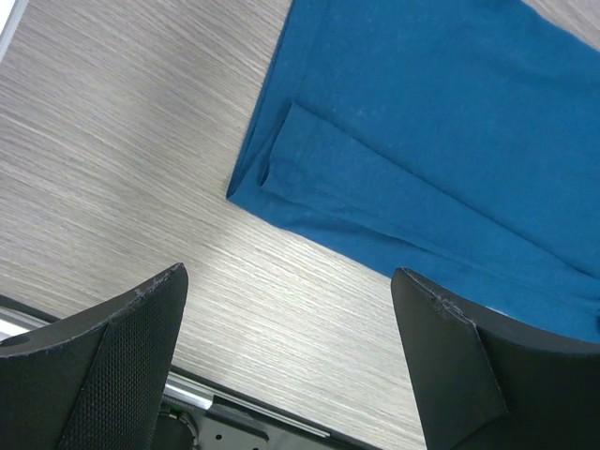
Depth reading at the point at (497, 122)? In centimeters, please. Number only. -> 33.6
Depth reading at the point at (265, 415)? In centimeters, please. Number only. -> 36.5
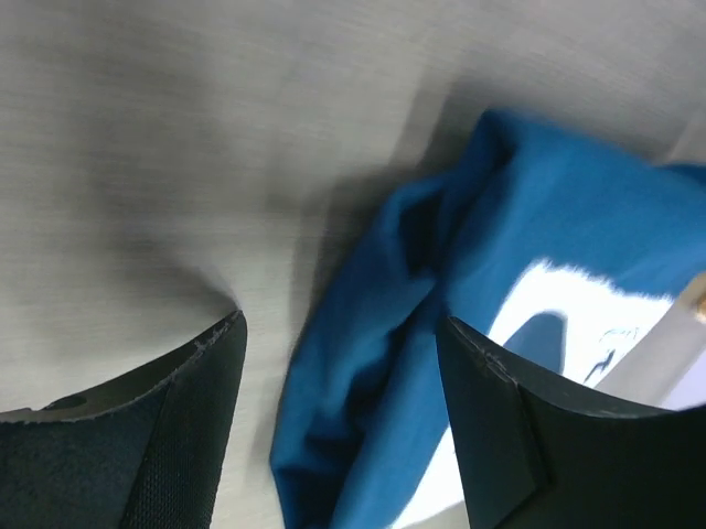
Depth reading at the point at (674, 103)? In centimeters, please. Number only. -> 22.6
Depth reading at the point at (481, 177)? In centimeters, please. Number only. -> 14.4
